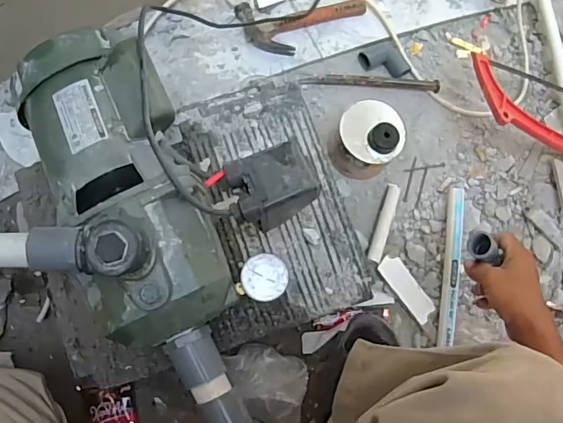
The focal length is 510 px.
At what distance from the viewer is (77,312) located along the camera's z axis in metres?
0.63

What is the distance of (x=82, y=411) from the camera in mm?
676

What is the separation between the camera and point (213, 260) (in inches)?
19.57

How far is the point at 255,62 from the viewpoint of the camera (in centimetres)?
78.5

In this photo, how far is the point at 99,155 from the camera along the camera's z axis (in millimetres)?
495

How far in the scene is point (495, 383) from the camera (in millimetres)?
273

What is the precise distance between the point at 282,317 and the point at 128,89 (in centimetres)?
34.2

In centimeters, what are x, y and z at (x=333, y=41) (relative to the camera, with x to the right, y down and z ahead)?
(8.5, -28.2, 80.1)

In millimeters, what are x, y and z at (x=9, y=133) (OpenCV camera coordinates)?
(-429, -136, 719)

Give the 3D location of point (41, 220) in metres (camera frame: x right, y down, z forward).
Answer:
(-0.328, 0.006, 0.639)

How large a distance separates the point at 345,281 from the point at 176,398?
313mm

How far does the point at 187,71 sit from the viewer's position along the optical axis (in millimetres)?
777

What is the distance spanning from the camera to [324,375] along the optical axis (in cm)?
72.1

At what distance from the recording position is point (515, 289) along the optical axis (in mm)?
494
